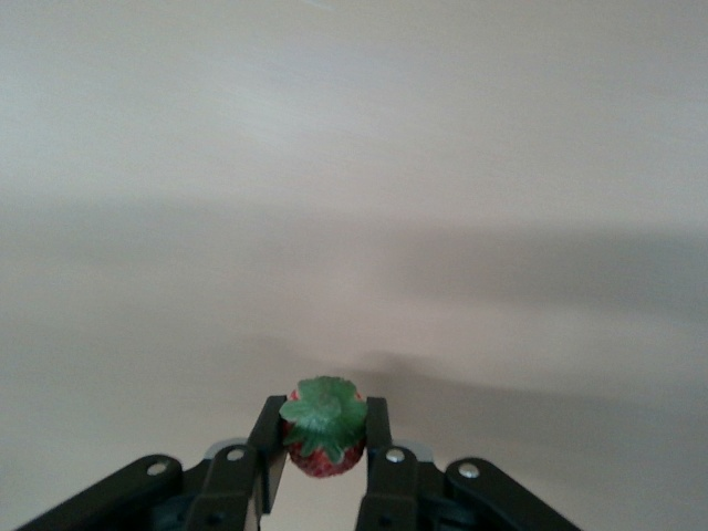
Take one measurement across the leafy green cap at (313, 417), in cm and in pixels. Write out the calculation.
True span ≈ 2.7 cm
Endpoints: (282, 414), (364, 423)
Span in pixels = √((364 − 282)² + (423 − 414)²) = 82 px
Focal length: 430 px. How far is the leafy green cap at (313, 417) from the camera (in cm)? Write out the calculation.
Depth = focal length × true span / span in pixels = 430 × 2.7 / 82 = 14.2 cm
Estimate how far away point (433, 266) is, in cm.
18.1
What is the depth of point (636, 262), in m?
0.163
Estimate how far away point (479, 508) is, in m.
0.097
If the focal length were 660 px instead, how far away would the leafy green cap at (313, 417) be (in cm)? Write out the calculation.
Depth = focal length × true span / span in pixels = 660 × 2.7 / 82 = 21.7 cm
